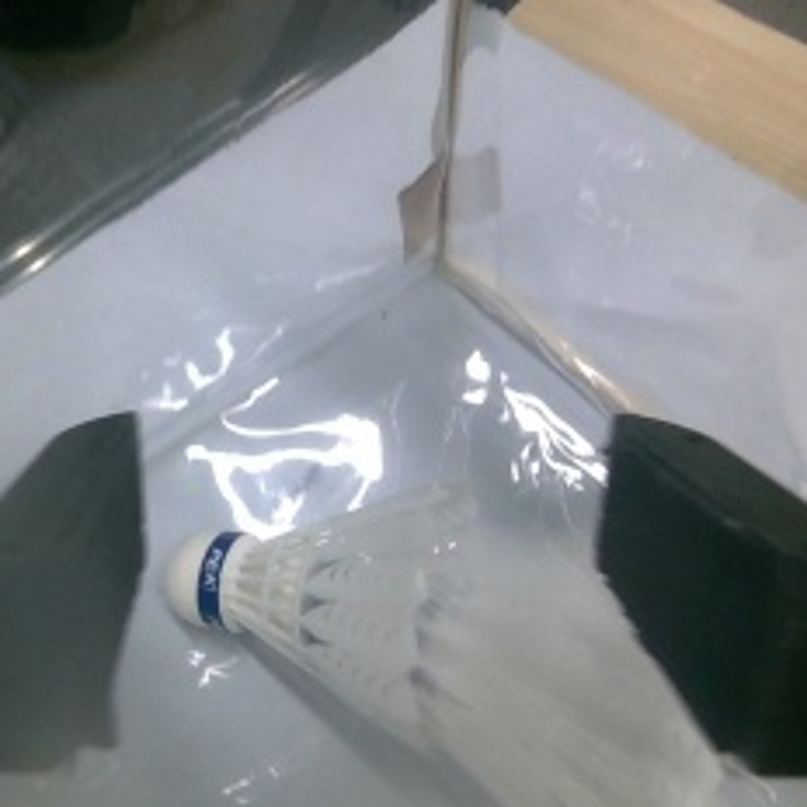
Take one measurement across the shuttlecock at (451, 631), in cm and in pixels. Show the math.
True span ≈ 12.1 cm
Edges: (289, 532), (714, 791)
Span in pixels = √((714 − 289)² + (791 − 532)²) = 498 px
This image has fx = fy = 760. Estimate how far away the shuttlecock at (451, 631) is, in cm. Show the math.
Distance = focal length × true span ÷ span in pixels = 760 × 12.1 ÷ 498 = 18.5 cm
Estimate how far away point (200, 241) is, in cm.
27.4
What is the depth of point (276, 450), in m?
0.23
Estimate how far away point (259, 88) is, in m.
0.31
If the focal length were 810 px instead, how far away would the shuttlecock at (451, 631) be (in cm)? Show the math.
Distance = focal length × true span ÷ span in pixels = 810 × 12.1 ÷ 498 = 19.7 cm
